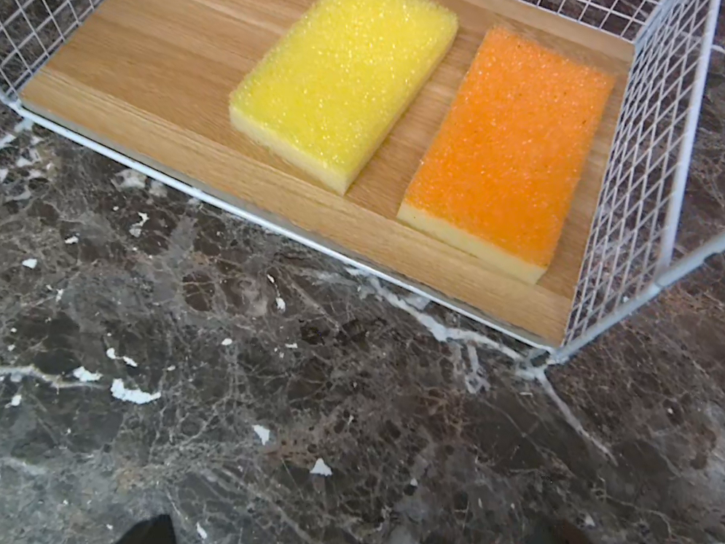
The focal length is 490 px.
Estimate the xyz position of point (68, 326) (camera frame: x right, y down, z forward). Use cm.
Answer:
(-13.2, 2.3, 21.7)

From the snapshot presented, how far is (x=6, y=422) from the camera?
0.655ft

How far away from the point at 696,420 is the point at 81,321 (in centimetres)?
28.0

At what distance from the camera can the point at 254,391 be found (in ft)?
0.701

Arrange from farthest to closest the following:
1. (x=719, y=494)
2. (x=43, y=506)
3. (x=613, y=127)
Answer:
(x=613, y=127)
(x=719, y=494)
(x=43, y=506)

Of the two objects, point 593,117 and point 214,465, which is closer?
point 214,465

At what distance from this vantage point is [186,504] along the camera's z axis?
0.195m

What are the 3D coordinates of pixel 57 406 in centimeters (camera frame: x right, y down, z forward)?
(-12.9, 5.3, 20.4)

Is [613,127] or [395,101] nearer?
[395,101]

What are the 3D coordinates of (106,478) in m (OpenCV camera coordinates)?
(-0.103, 0.078, 0.195)

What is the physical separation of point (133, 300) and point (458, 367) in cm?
15.2

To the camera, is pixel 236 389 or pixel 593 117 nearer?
pixel 236 389

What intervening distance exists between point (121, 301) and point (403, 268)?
0.429 ft

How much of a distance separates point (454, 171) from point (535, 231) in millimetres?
44

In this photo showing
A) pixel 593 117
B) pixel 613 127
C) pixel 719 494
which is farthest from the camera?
pixel 613 127

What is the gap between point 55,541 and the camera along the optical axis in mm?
186

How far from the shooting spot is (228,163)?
0.241 meters

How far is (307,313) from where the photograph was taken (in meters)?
0.230

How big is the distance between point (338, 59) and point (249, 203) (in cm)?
8.2

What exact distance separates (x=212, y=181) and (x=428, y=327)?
0.402 ft

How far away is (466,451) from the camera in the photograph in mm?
212

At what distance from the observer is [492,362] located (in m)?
0.228

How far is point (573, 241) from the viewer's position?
0.789 feet
